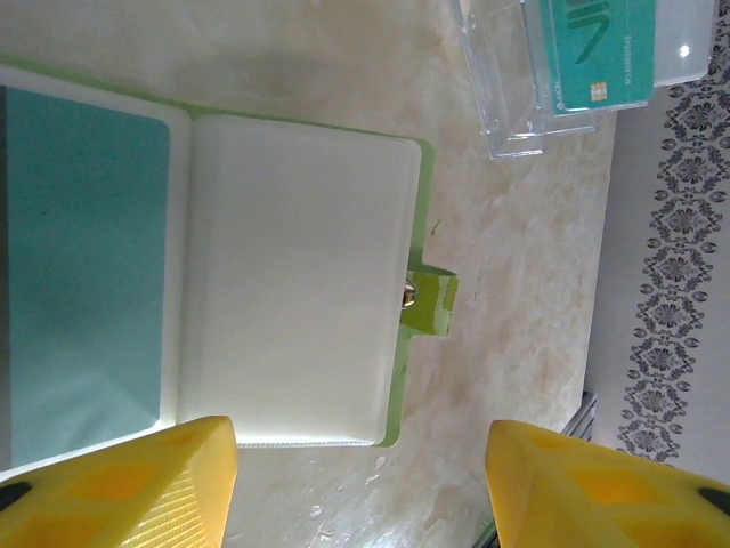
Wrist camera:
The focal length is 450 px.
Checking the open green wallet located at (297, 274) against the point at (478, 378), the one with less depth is the open green wallet located at (297, 274).
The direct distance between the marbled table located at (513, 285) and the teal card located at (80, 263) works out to 11.8 inches.
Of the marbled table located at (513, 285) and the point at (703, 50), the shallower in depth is the point at (703, 50).
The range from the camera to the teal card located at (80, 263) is 4.2 inches.
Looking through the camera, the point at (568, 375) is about 19.9 inches away.
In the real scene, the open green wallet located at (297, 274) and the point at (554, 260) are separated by 13.3 inches, point to point.
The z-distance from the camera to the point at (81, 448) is 4.5 inches.
